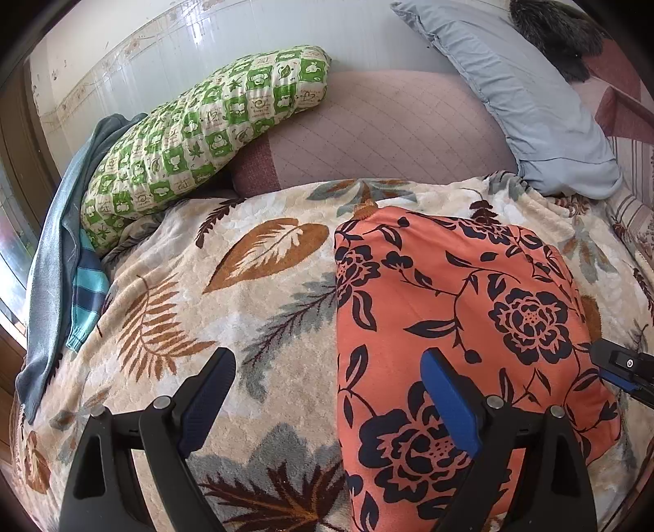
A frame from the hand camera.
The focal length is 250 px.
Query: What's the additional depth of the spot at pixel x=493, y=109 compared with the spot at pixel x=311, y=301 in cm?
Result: Around 4.3 centimetres deeper.
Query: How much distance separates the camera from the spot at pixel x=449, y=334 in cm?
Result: Looks like 13.9 centimetres.
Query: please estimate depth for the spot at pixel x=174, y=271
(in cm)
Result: That's 30.6 centimetres.
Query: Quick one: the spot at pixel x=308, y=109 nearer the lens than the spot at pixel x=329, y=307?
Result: Nope.
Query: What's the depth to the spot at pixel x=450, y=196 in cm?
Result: It's 31.3 centimetres away.
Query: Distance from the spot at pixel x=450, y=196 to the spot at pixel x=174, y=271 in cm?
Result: The distance is about 40.5 centimetres.
